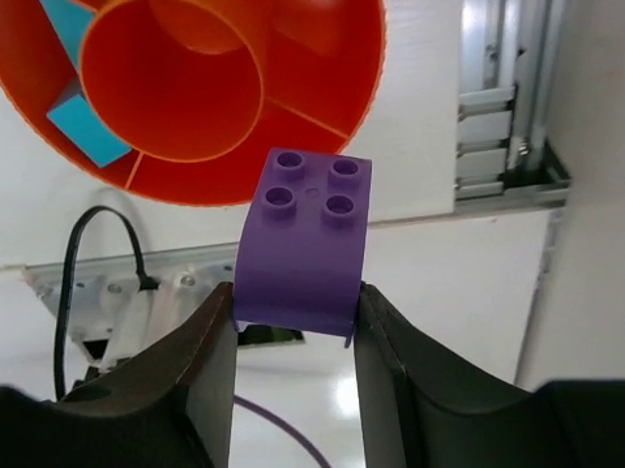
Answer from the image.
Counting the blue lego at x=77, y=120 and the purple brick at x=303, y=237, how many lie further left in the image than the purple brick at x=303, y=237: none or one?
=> one
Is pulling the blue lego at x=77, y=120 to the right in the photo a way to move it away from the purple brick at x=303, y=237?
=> no
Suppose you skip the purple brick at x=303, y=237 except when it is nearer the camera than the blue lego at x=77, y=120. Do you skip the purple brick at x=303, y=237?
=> no
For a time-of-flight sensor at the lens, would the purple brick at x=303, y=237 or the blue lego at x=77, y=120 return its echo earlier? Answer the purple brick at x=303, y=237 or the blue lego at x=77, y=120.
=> the purple brick
